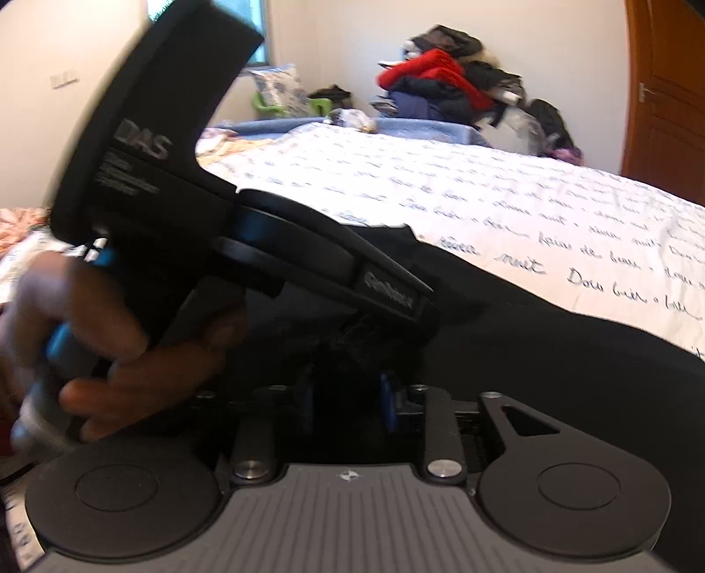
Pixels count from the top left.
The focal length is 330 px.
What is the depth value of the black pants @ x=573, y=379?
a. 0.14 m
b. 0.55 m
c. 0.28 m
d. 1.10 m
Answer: a. 0.14 m
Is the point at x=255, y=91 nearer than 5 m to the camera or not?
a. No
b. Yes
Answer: b. Yes
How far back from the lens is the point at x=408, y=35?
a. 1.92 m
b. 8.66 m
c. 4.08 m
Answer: a. 1.92 m
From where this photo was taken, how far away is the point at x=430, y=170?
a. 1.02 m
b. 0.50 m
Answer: b. 0.50 m
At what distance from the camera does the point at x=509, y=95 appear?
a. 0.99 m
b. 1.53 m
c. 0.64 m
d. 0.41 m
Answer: b. 1.53 m
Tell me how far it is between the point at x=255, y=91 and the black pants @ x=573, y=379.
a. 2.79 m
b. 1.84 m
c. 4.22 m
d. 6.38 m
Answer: a. 2.79 m
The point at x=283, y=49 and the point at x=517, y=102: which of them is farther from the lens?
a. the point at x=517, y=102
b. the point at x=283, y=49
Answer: b. the point at x=283, y=49
